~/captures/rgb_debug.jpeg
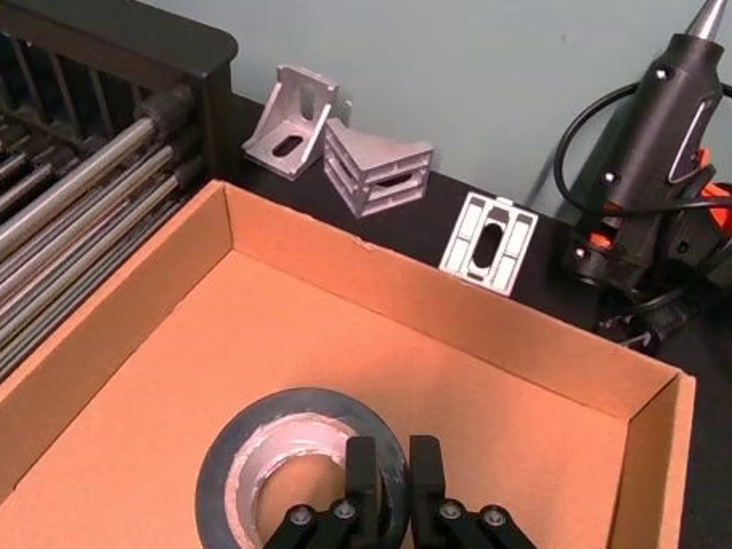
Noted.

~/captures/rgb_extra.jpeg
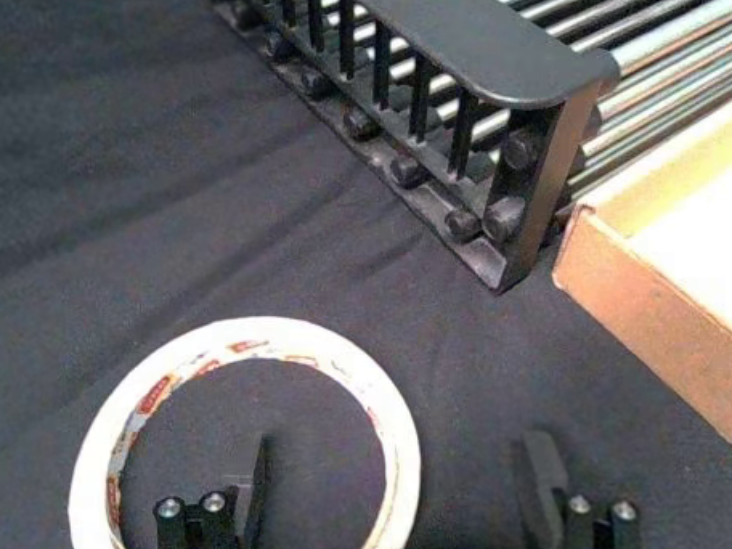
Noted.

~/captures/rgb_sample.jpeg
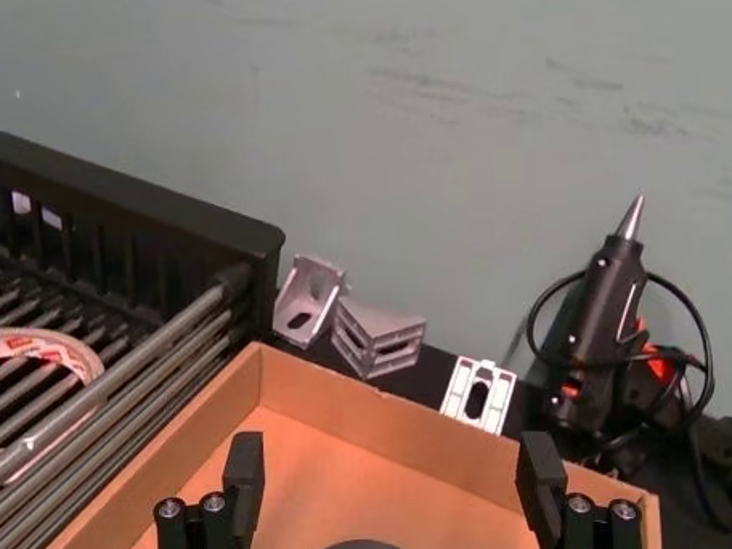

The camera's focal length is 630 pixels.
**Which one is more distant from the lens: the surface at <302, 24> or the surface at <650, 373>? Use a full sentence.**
Seen from the camera, of the surface at <302, 24> and the surface at <650, 373> the further one is the surface at <302, 24>.

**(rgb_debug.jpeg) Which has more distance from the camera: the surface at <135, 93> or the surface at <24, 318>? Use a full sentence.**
Checking the surface at <24, 318> against the surface at <135, 93>, the farther from the camera turns out to be the surface at <135, 93>.

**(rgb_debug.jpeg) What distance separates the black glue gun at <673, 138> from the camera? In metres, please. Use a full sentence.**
The black glue gun at <673, 138> lies at roughly 0.233 meters from the camera.

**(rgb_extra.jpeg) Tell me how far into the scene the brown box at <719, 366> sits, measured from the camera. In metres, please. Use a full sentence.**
Relative to the camera, the brown box at <719, 366> sits at a depth of 0.173 meters.

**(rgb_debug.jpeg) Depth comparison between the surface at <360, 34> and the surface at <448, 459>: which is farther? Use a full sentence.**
Comparing the surface at <360, 34> with the surface at <448, 459>, the object at greater depth is the surface at <360, 34>.

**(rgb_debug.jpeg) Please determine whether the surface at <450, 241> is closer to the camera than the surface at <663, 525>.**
no

